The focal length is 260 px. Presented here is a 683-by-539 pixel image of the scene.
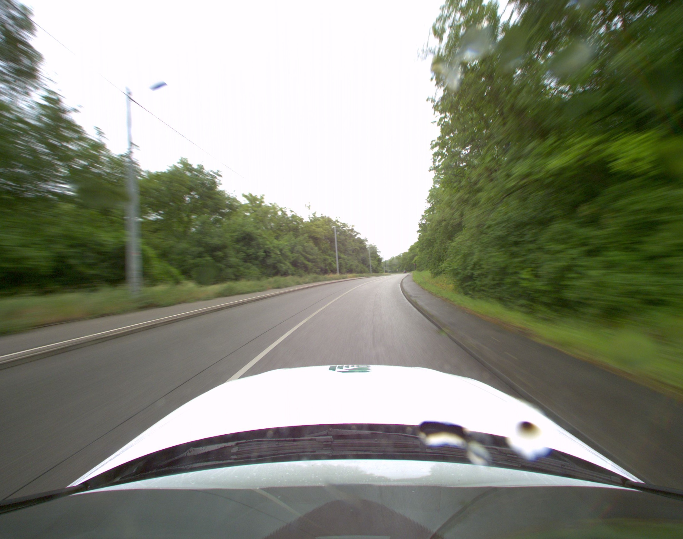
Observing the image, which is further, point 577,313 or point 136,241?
point 136,241

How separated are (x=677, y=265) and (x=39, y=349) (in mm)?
11840

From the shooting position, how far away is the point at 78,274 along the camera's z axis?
11787 mm

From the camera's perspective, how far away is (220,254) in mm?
19584

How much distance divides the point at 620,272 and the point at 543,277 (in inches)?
82.4

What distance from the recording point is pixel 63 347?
4832mm

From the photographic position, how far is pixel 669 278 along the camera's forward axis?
189 inches

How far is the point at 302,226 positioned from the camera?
4568 cm

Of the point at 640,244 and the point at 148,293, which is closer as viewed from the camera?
the point at 640,244

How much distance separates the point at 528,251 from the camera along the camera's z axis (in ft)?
29.7

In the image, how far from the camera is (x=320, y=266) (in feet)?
137

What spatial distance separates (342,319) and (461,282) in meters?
7.98

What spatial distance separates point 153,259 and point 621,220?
17770 millimetres

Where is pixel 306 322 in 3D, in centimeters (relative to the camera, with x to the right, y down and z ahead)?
(-118, 158, 750)

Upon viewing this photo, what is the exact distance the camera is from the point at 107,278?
13.2m

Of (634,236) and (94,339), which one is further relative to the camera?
(634,236)

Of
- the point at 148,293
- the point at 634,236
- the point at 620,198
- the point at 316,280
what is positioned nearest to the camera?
the point at 634,236

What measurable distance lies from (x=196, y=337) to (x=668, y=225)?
1008cm

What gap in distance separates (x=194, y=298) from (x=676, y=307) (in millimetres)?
15523

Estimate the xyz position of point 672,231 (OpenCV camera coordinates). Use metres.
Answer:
(6.93, -0.77, 5.42)

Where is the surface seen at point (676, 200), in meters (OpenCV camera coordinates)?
(6.37, -1.28, 4.93)

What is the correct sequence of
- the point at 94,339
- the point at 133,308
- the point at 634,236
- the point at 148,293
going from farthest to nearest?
the point at 148,293, the point at 133,308, the point at 634,236, the point at 94,339

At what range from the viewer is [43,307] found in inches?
301
